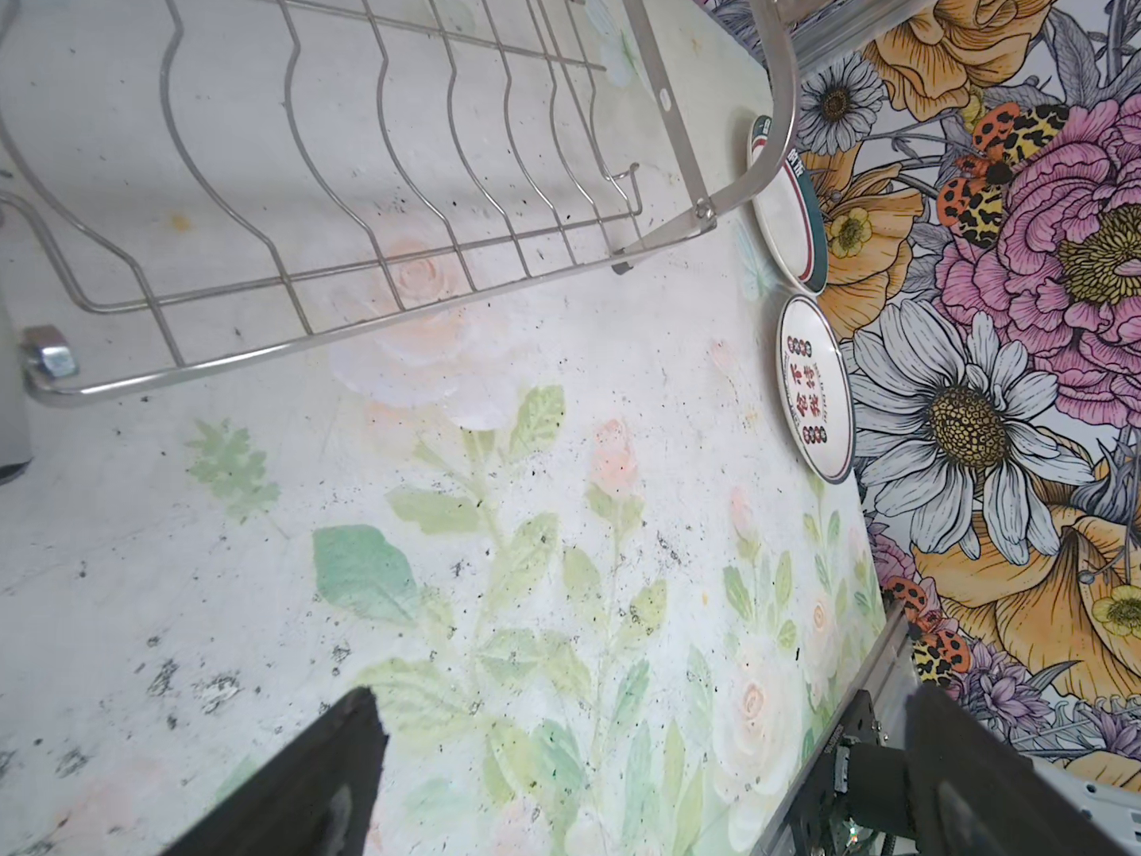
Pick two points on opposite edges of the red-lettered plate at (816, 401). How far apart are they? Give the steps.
Real size ≈ 20.0 cm
Edge pixels: (795, 295), (832, 483)
Size in pixels = √((832 − 795)² + (483 − 295)²) = 192 px
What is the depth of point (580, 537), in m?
0.310
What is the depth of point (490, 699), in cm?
24.9
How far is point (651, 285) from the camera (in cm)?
41.3
